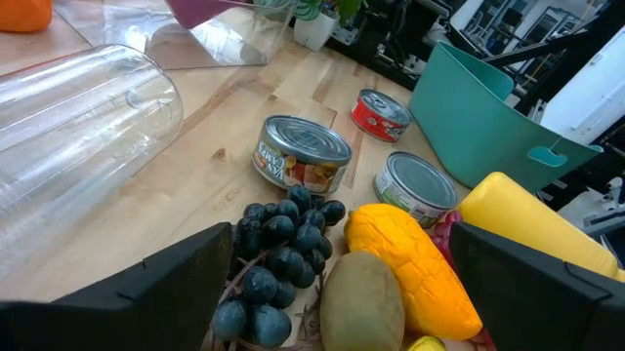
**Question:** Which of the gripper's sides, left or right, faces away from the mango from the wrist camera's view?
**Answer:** Left

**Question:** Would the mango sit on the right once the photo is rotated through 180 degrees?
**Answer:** No

